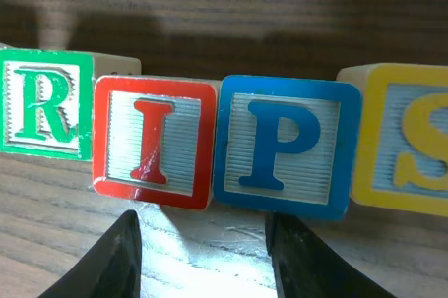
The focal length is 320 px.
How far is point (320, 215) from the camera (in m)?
0.07
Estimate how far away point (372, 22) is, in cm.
9.0
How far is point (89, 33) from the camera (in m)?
0.11
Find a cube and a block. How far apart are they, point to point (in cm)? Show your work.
Cube: at (288, 119), depth ≈ 6.8 cm
Block: at (434, 161), depth ≈ 6.4 cm
Gap in the image plane ≈ 2.9 cm
Depth gap = 6.8 - 6.4 = 0.4 cm
Distance = √(gap in the image plane² + depth gap²) = √(2.9² + 0.4²) = 2.9 cm
